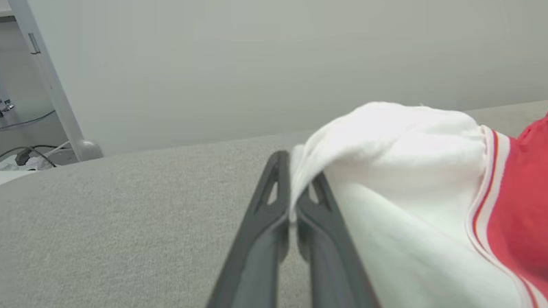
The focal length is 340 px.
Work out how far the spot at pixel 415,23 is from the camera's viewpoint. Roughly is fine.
About 586 mm
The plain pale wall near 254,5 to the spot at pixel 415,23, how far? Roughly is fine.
About 293 mm
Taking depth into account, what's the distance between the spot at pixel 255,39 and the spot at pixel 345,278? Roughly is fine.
About 559 mm
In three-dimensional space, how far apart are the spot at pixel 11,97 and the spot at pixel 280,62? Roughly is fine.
About 1444 mm
